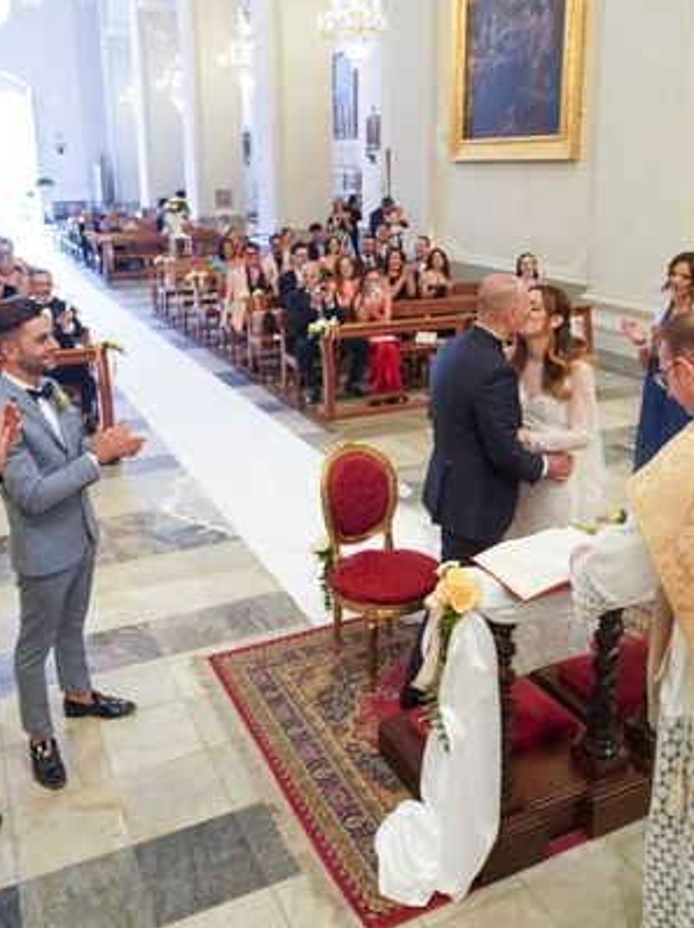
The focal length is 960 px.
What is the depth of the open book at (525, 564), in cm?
295.3
